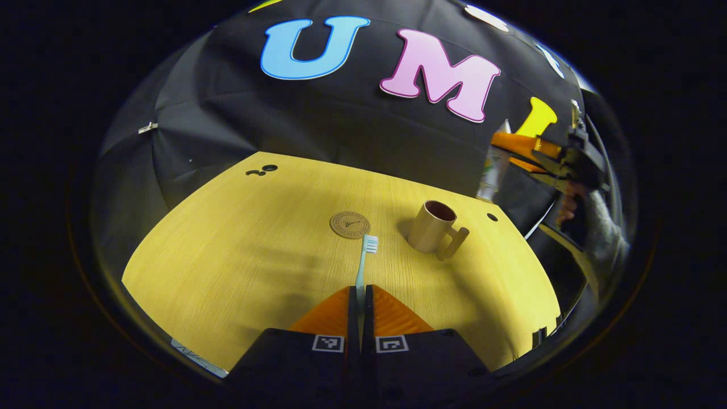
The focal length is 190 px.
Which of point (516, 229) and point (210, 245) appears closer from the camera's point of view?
point (210, 245)

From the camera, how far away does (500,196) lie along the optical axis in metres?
0.69

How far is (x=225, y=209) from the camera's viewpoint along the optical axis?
347 mm

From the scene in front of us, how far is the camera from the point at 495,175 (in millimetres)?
609

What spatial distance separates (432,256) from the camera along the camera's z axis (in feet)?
1.24

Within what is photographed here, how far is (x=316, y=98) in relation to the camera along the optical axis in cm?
45.3

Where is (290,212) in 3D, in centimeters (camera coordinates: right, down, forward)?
(-17.0, 1.0, 40.2)

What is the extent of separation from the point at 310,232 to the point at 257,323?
0.768 feet

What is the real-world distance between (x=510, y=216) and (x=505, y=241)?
42.6 cm

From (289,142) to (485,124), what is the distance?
0.71 m

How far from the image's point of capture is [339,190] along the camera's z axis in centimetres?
53.1

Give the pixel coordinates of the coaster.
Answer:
(350, 225)

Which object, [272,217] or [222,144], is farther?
[222,144]

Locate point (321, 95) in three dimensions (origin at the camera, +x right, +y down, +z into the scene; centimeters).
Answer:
(-12.6, -39.5, 44.3)

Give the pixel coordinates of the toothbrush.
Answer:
[369, 245]

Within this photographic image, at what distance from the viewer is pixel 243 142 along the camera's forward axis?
0.56 metres

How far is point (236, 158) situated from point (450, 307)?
0.87 metres

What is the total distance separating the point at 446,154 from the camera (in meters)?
0.58

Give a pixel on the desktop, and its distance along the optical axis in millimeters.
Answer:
(228, 255), 258 millimeters

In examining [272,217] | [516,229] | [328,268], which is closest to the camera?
[328,268]
